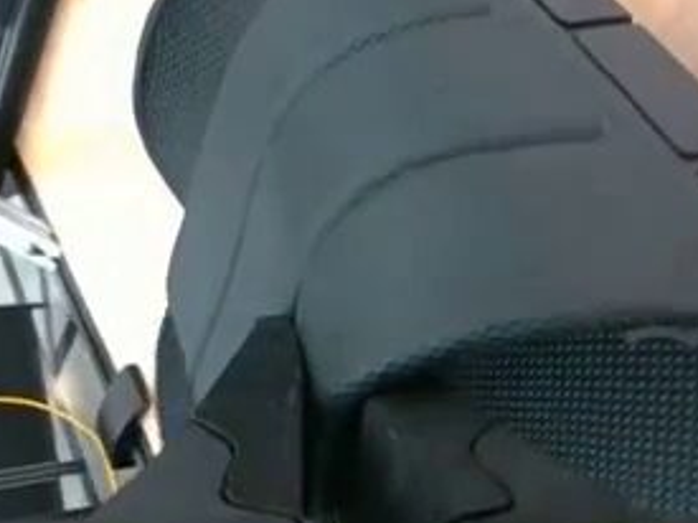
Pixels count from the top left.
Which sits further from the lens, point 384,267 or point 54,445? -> Point 54,445.
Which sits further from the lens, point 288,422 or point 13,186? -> Point 13,186.
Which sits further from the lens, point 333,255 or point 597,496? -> Point 333,255.
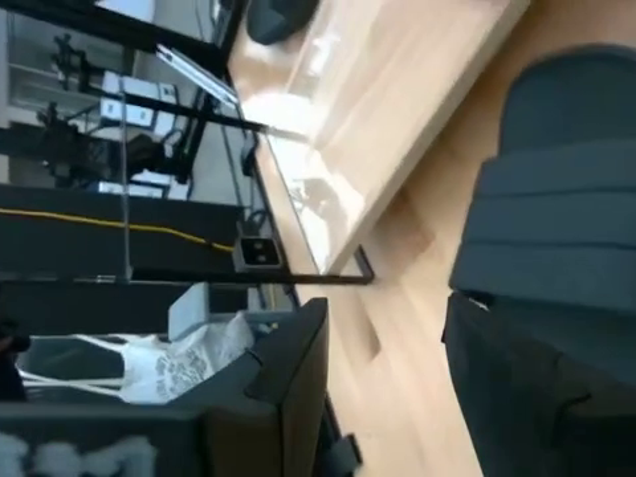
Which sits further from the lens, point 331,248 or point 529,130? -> Point 331,248.
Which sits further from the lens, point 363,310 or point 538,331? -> Point 363,310.
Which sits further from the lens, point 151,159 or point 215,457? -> Point 151,159.
